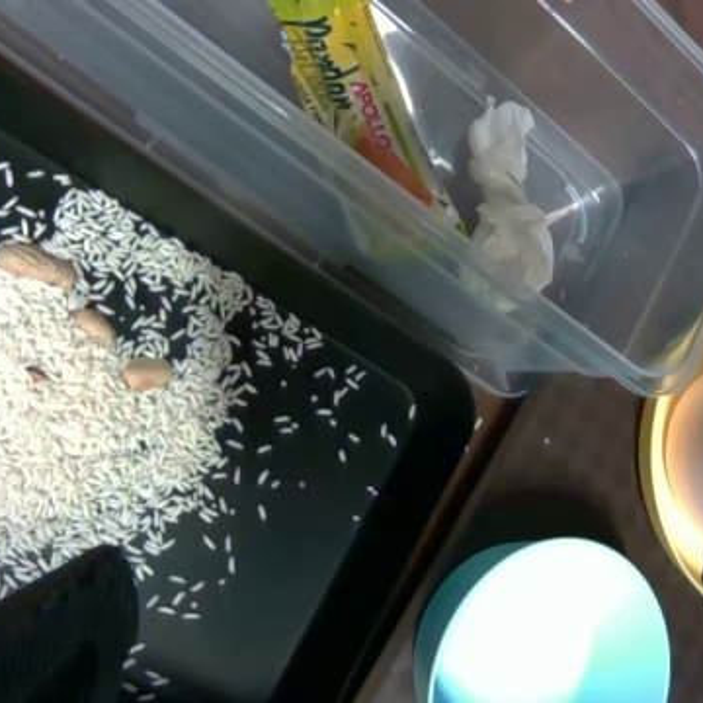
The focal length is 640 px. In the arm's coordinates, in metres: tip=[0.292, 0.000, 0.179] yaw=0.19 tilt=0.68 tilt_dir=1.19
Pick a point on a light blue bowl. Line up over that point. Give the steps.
Light blue bowl: pixel (543, 631)
Going straight down, the gripper lands at: (234, 471)
Error right in the picture ≈ 0.147 m
Error up in the picture ≈ -0.079 m
Picture right, in the arm's axes = (cos(yaw), sin(yaw)) = (cos(0.19), sin(0.19)) = (0.982, 0.189)
Picture up, in the arm's axes = (-sin(yaw), cos(yaw)) = (-0.189, 0.982)
Move = error right × picture right + error up × picture up = 0.147 × (0.982, 0.189) + (-0.079) × (-0.189, 0.982) = (0.159, -0.050) m
New position = tip + move = (0.292, 0.000) + (0.159, -0.050) = (0.451, -0.050) m
Distance to move = √(0.159² + (-0.050)²) = 0.167 m
Already lined up (within 0.02 m)? 0.167 ≥ 0.02, so no
